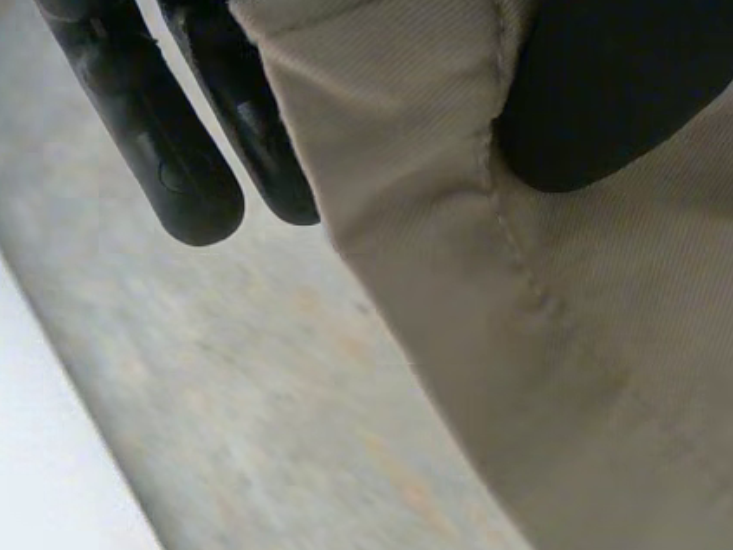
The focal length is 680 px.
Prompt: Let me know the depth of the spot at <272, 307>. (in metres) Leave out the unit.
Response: 0.662

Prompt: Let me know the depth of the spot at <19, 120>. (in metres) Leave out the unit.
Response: 0.861

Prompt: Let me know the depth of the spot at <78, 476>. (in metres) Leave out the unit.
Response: 0.682

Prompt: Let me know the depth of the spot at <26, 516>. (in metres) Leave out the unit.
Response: 0.612

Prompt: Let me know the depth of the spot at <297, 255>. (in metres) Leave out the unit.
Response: 0.659

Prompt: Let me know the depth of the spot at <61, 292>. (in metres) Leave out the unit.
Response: 0.786

